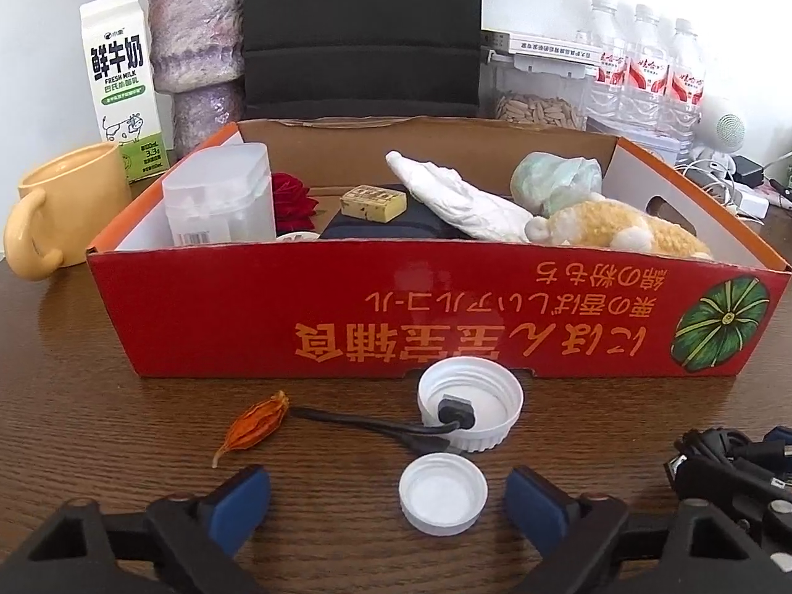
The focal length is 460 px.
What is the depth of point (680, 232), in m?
0.201
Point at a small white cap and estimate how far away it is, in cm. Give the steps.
Position in the image: (442, 501)
Edges: (399, 494), (488, 494)
Size in pixels = 488 − 399 = 89 px
Physical size ≈ 3.0 cm
Distance from the camera = focal length × physical size ÷ size in pixels = 460 × 3.0 ÷ 89 = 15.5 cm
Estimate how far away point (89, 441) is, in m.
0.174
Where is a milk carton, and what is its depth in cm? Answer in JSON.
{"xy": [124, 84], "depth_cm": 37.3}
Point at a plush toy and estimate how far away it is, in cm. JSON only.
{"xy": [615, 226], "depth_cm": 18.4}
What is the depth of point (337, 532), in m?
0.149
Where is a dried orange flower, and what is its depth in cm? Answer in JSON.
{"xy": [257, 427], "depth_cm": 17.2}
